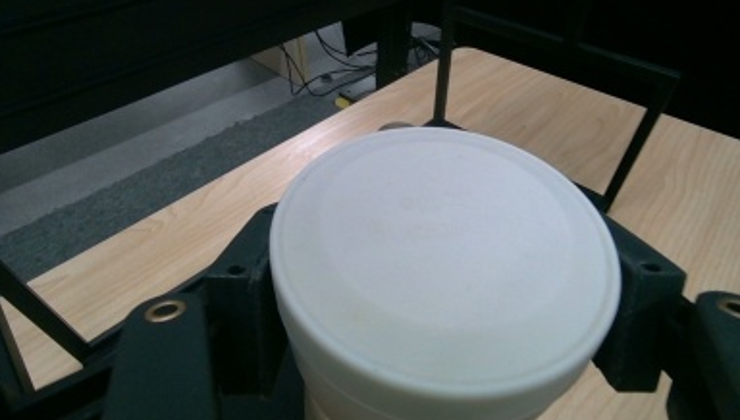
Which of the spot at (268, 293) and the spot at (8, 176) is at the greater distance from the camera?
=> the spot at (8, 176)
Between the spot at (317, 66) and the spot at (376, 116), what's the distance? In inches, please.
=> approximately 66.0 inches
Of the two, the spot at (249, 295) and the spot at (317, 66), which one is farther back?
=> the spot at (317, 66)
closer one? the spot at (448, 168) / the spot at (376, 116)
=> the spot at (448, 168)
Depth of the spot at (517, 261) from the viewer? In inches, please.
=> approximately 2.6 inches
